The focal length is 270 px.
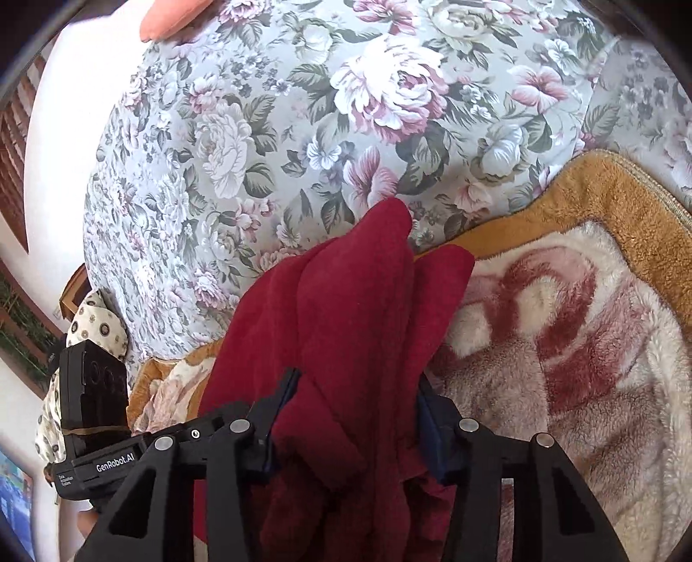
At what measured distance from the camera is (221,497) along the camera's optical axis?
4.7 cm

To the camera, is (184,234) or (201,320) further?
(201,320)

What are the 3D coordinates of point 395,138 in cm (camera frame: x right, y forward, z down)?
(4.3, 20.9, -15.5)

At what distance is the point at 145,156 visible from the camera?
0.308 metres

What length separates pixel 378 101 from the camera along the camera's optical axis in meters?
0.198

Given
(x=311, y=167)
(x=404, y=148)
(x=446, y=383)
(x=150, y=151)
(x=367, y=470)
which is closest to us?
(x=367, y=470)

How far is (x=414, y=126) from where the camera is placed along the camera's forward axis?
197 mm

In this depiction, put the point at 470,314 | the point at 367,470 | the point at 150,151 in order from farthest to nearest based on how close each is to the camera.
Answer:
1. the point at 150,151
2. the point at 470,314
3. the point at 367,470

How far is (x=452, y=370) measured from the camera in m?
0.148

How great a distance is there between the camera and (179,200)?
0.343 meters

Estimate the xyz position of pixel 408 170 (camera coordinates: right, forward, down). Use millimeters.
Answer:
(55, 217, -125)

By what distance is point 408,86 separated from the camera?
0.181 m

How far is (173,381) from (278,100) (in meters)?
0.538

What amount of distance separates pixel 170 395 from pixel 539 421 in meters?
0.576

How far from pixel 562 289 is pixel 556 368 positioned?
1.96 inches

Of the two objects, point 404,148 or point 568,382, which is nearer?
point 568,382

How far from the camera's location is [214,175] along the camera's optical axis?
301 mm

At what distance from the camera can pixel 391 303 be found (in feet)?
0.357

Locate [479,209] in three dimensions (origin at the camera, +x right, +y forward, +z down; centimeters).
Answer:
(12.3, 21.6, -9.1)

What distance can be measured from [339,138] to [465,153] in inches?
4.83

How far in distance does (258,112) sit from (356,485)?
35.7 cm

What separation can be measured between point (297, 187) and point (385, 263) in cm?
20.1

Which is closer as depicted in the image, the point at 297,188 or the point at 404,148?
the point at 404,148
